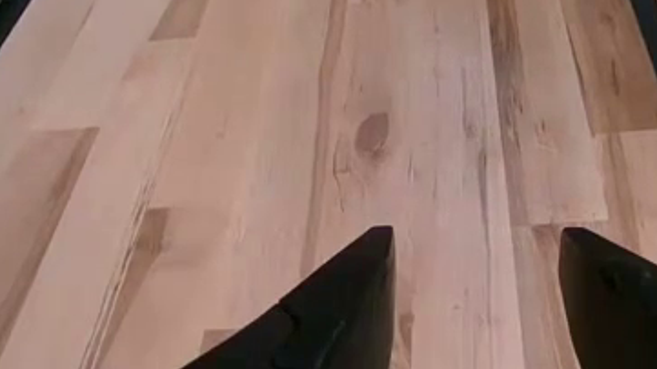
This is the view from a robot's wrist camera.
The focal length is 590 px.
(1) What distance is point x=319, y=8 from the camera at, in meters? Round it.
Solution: Roughly 0.38 meters from the viewpoint.
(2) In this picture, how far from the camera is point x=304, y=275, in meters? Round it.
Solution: It's 0.27 meters away.
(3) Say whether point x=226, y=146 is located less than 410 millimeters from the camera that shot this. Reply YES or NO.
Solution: YES
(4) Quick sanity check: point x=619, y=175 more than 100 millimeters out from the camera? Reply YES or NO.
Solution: YES
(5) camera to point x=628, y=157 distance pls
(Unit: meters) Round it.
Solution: The camera is 0.26 meters from point x=628, y=157.
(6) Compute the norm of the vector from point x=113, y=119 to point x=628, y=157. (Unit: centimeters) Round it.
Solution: About 28 centimeters apart.
